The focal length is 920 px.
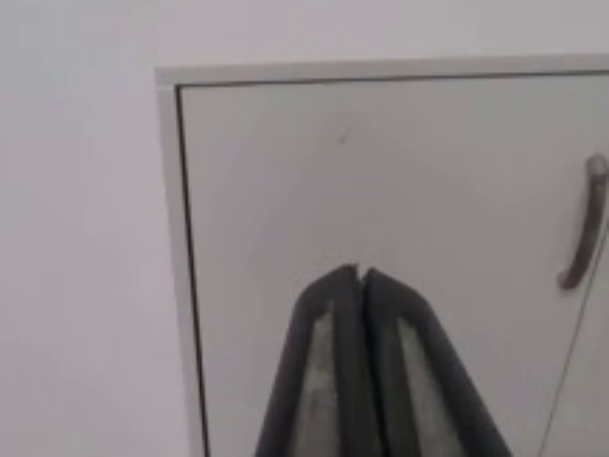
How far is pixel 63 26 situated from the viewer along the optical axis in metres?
0.719

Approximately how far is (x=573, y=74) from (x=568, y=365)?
0.215 meters

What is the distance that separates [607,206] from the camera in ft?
1.734

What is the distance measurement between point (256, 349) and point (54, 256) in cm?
35.5

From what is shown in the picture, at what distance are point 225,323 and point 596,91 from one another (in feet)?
0.776

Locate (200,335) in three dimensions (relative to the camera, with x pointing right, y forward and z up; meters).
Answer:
(-0.061, 0.533, -0.063)

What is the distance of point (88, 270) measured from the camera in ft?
2.791

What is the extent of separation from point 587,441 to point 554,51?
1.047 feet

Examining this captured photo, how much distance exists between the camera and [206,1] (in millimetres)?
502

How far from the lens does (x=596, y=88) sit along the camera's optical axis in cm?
47.9

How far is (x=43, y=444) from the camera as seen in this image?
985 mm

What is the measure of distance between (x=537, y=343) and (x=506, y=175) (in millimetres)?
139

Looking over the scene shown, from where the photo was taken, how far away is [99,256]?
84.3 cm

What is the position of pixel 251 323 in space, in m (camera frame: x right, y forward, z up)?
(-0.032, 0.537, -0.056)

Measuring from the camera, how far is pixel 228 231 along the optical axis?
1.626 feet

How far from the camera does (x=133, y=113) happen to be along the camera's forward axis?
763 mm

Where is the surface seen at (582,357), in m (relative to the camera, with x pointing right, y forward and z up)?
(0.182, 0.602, -0.085)
